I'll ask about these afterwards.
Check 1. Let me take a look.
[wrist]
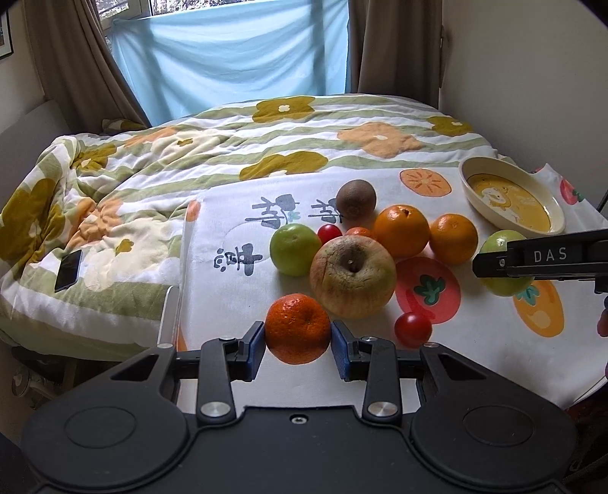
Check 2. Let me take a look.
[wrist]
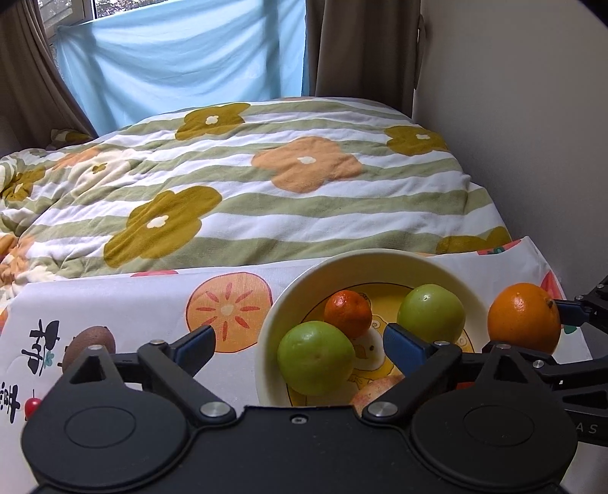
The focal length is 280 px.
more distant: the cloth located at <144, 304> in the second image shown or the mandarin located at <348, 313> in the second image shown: the cloth
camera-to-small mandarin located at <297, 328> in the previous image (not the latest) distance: 134 millimeters
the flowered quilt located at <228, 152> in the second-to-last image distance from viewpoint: 891 millimeters
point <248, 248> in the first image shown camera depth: 318 millimeters
